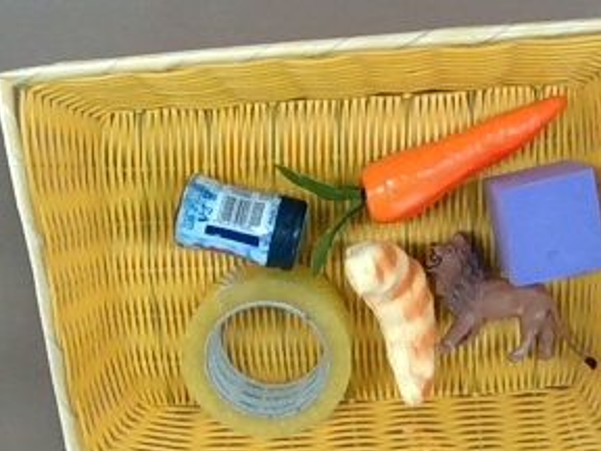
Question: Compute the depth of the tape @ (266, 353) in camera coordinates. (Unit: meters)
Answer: 0.575 meters

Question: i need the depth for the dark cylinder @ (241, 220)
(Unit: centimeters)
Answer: 51.0 centimeters

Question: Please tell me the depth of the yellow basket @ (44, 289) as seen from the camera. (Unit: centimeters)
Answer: 51.8 centimeters

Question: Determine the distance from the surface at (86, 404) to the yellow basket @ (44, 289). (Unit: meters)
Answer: 0.088 meters

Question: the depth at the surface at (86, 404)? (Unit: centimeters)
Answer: 55.2 centimeters

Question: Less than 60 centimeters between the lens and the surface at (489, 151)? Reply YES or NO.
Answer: YES

